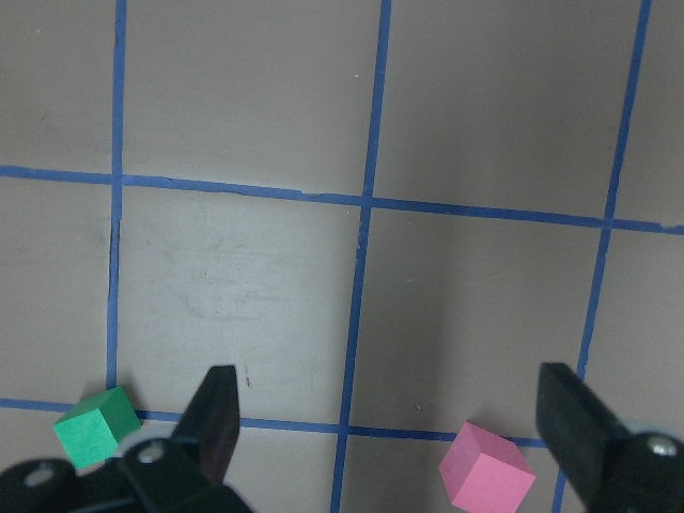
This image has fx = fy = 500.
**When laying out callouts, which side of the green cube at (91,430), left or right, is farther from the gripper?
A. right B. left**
B

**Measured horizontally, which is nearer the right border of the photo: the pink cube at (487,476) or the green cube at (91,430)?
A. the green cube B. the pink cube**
B

